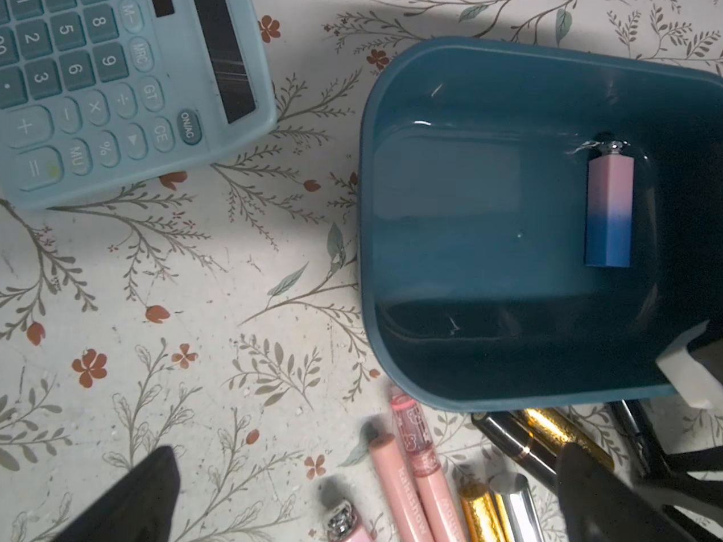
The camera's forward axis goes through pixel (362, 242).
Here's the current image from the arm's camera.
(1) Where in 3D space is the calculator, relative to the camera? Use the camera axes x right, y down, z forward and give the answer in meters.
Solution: (-0.131, -0.099, 0.202)
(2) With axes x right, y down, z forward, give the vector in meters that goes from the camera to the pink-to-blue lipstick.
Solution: (0.162, -0.017, 0.253)
